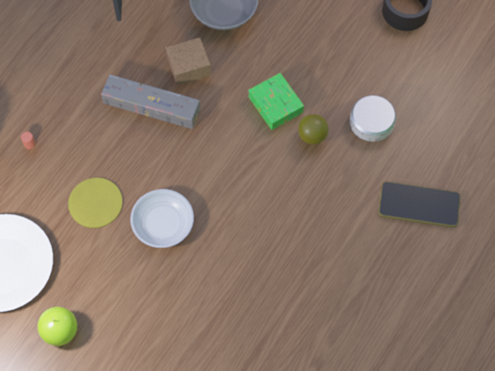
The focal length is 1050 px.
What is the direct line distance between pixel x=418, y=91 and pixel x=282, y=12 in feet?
1 foot

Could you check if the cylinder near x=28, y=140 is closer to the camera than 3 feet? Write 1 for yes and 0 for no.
0

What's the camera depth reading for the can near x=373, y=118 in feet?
6 feet

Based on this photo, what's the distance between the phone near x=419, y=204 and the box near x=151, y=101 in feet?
2 feet

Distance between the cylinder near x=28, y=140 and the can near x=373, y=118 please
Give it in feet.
2 feet

